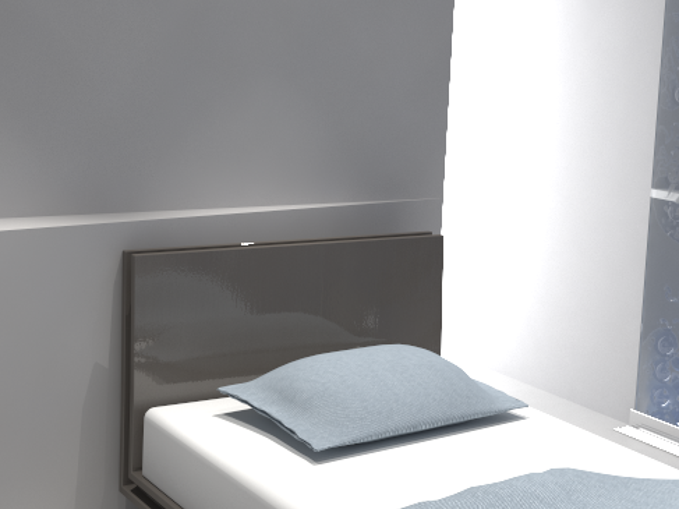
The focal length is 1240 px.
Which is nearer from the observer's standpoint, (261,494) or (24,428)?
(261,494)

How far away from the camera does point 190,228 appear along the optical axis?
3439 millimetres

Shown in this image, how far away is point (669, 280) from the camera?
4519mm

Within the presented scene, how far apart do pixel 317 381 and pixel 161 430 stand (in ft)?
1.40

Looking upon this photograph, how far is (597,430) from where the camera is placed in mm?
4685

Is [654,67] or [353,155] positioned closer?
[353,155]

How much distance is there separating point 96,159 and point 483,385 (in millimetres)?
1232

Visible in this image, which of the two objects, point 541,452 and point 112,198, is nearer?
point 541,452

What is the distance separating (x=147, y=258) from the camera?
327cm

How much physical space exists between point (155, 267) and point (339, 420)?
658 millimetres

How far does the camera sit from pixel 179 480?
3120mm

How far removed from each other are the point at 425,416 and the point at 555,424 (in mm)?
403

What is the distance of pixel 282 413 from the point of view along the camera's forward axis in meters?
3.10

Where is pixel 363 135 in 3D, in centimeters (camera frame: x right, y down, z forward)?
(7, -37, 384)

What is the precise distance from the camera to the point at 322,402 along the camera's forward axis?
3077 mm

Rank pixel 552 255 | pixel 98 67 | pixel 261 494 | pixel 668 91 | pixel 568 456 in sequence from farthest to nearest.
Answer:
pixel 552 255
pixel 668 91
pixel 98 67
pixel 568 456
pixel 261 494

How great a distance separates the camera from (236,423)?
3200 millimetres

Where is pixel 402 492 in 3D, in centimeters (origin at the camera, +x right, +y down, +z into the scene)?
(14, 53, 280)

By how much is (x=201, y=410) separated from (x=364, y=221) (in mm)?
886

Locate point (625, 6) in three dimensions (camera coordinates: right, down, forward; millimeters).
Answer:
(1068, -929, 4620)

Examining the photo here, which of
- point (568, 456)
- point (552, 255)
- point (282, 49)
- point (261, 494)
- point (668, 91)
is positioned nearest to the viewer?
point (261, 494)

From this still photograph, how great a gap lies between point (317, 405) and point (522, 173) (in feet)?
7.70

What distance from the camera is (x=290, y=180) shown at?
12.2ft
